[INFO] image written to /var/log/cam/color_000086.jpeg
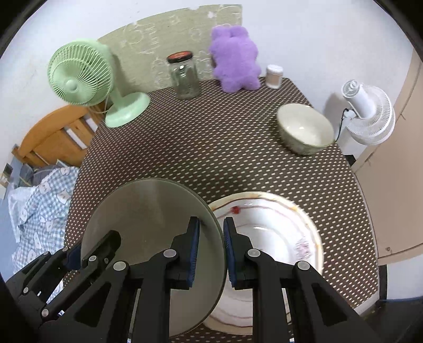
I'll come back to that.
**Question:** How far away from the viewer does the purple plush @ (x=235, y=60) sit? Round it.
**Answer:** About 35cm

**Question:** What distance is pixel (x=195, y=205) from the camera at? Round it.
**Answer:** About 11cm

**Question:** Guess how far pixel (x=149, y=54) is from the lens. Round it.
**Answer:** About 38cm

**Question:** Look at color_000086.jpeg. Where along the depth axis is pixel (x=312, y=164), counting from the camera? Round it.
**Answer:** About 29cm

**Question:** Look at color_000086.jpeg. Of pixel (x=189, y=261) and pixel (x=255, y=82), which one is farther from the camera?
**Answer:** Pixel (x=255, y=82)

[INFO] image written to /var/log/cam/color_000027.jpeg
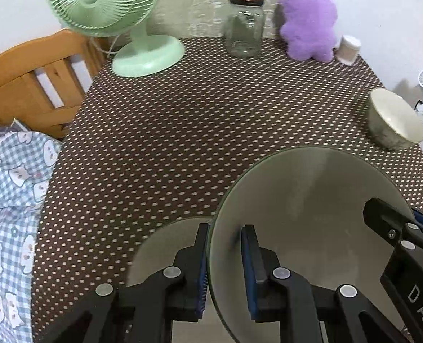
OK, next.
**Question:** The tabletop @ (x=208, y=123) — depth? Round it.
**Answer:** About 33cm

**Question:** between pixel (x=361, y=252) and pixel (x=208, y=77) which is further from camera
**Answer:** Pixel (x=208, y=77)

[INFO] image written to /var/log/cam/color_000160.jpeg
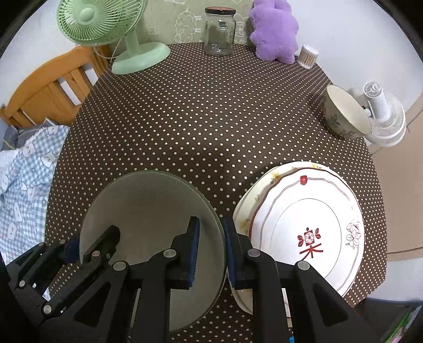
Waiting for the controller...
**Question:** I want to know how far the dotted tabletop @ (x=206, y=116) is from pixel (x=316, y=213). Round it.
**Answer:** About 21cm

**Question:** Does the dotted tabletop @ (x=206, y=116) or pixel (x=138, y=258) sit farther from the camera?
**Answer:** The dotted tabletop @ (x=206, y=116)

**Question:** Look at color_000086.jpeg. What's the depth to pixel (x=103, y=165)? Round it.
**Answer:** About 35cm

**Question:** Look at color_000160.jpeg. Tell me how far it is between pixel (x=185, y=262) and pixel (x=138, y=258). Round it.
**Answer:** About 9cm

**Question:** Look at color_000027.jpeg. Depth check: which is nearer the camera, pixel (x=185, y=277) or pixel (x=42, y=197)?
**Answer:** Pixel (x=185, y=277)

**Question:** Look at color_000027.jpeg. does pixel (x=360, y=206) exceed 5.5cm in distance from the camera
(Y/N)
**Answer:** Y

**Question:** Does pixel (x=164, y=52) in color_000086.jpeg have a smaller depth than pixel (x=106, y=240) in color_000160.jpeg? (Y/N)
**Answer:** N

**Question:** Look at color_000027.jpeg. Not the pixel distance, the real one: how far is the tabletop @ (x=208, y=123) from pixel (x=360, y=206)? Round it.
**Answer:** About 25cm

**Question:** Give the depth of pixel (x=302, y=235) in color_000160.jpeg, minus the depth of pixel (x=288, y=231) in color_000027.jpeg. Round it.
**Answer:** 3cm

